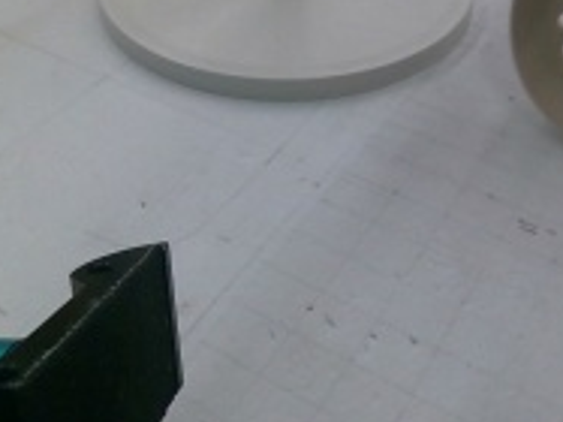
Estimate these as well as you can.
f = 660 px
Need depth of the point at [194, 384] from the camera. (in metres) Digits only.
Answer: 0.222
I want to know how far the point at [329, 4] is from the point at [167, 146]. (in metres) Digits only.
Answer: 0.124
the depth at the point at [329, 4]? (in metres) Digits only.
Answer: 0.356
From the camera, how far is the point at [338, 25]? (in metres) Digits only.
Answer: 0.342
Distance from the point at [251, 369] to the point at [194, 384]? (in metres) Digits only.
Answer: 0.019
Looking at this photo, would you say the point at [167, 146] is nearer to the camera than the point at [251, 369]? Write 1 for yes and 0 for no.
Answer: 0
closer to camera: the point at [70, 155] or the point at [76, 393]?
Answer: point at [76, 393]
